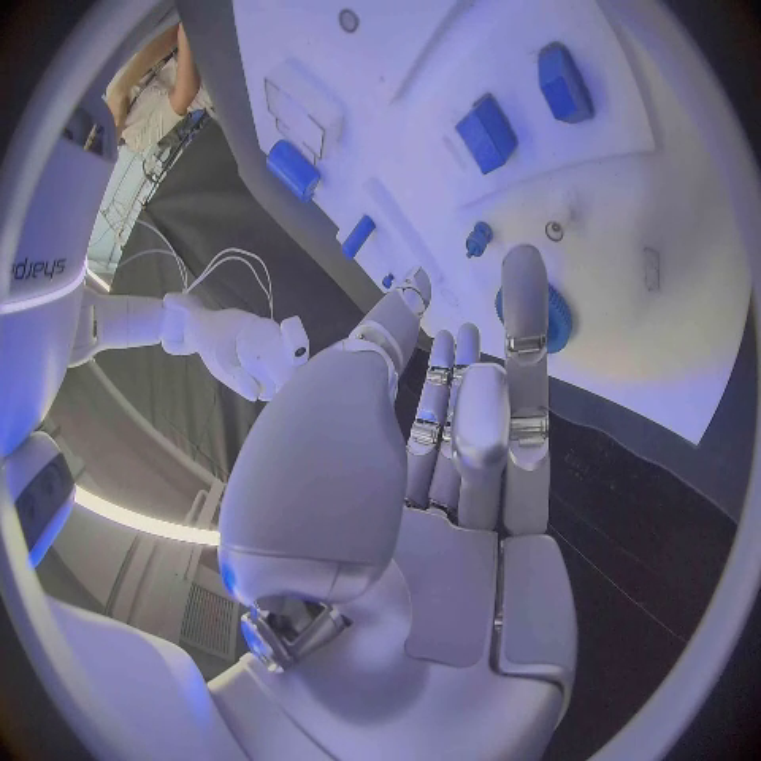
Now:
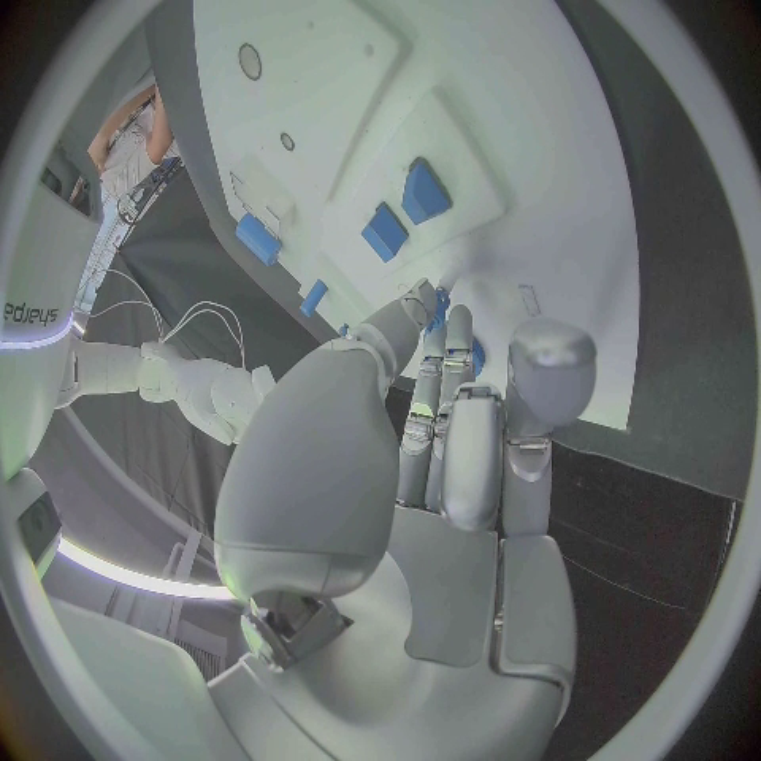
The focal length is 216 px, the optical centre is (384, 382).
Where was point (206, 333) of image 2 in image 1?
[233, 283]
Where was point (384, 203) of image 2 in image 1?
[489, 96]
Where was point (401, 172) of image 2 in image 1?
[526, 56]
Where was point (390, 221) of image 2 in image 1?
[494, 122]
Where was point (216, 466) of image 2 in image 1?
[242, 421]
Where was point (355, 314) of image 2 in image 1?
[408, 262]
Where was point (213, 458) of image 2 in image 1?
[239, 412]
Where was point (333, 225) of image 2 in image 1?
[397, 136]
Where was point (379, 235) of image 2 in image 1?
[486, 131]
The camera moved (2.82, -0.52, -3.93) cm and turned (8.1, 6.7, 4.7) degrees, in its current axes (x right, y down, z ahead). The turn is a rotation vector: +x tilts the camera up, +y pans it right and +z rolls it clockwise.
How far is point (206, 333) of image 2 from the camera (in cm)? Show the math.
Same point in image 1: (233, 283)
Lens distortion: too large to triangulate
Depth ≈ 96.4 cm
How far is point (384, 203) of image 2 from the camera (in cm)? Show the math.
Same point in image 1: (489, 96)
Lens distortion: too large to triangulate
Depth ≈ 10.8 cm
